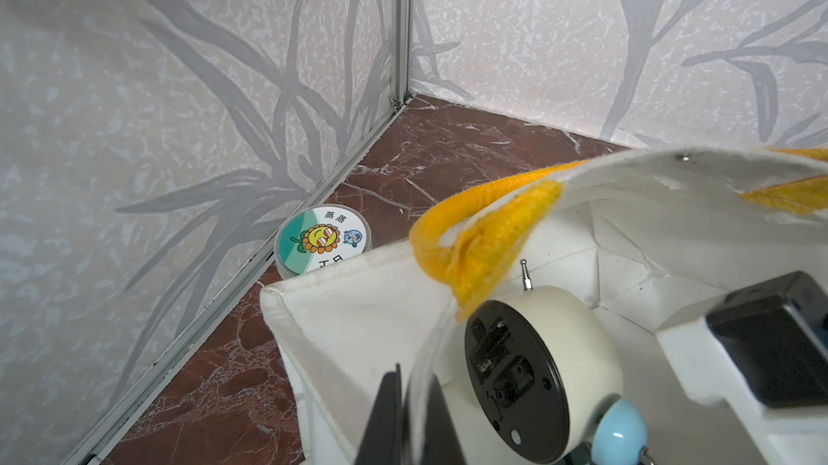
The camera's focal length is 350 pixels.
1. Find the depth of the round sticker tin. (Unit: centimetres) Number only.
30.6
